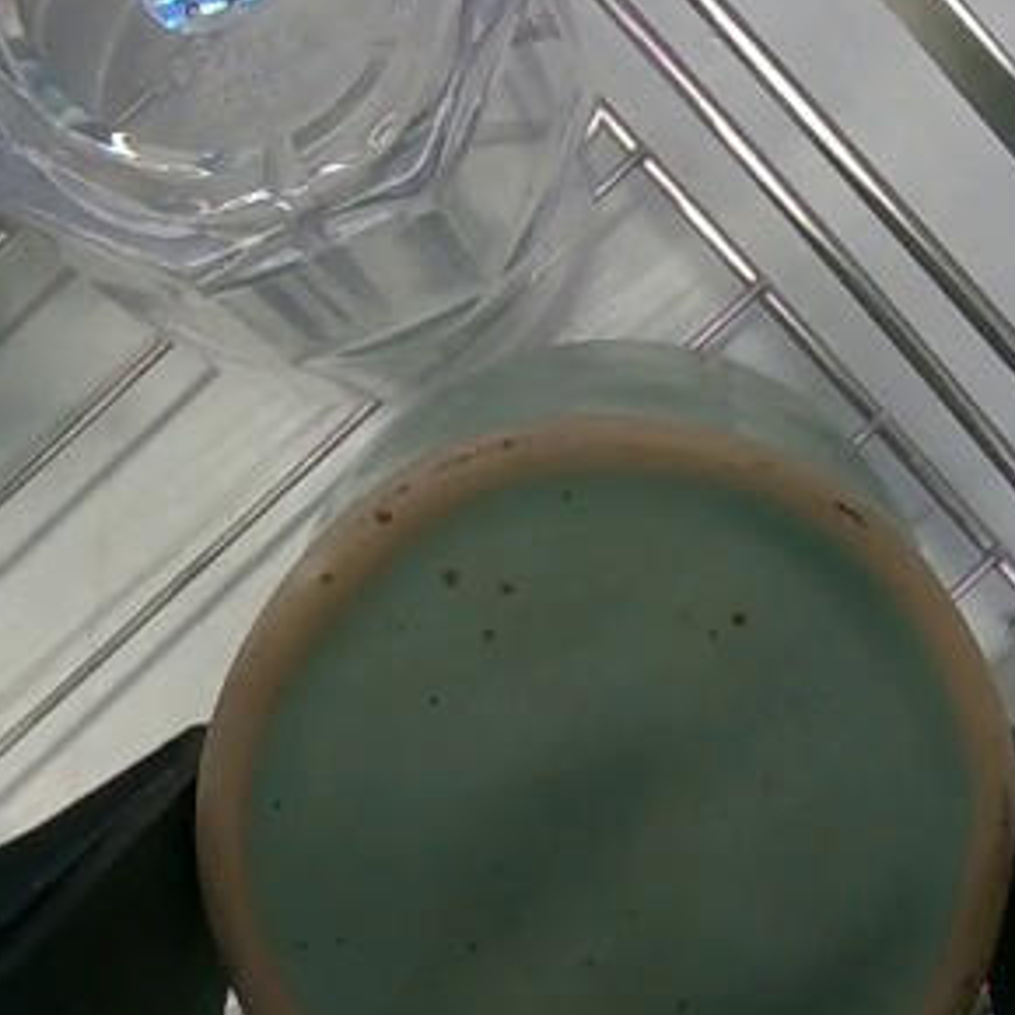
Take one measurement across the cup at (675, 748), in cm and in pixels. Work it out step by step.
Actual size ≈ 7.0 cm
Opposite edges: (245, 1010), (939, 589)
Size in the image = √((939 - 245)² + (1010 - 589)²) = 812 px
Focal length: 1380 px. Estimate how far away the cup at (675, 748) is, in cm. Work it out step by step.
Depth = focal length · actual size / size in the image = 1380 · 7.0 / 812 = 11.9 cm
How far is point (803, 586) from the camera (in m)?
0.113
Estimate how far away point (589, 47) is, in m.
0.248
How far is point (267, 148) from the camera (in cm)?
13.9
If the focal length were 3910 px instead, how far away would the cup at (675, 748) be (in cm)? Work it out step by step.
Depth = focal length · actual size / size in the image = 3910 · 7.0 / 812 = 33.7 cm
